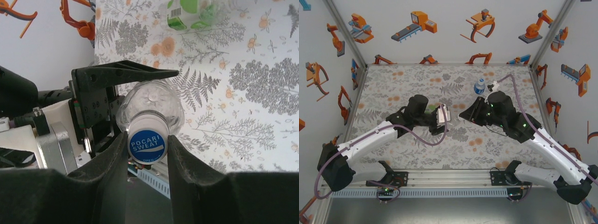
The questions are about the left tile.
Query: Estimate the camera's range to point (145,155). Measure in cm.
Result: Approximately 14 cm.
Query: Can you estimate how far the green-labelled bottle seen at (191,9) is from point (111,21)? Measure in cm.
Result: Approximately 37 cm.
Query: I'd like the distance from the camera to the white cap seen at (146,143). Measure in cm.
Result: Approximately 13 cm.
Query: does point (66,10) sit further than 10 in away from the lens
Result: Yes.
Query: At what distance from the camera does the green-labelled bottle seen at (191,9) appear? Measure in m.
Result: Approximately 0.36 m.
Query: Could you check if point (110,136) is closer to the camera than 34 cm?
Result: Yes.
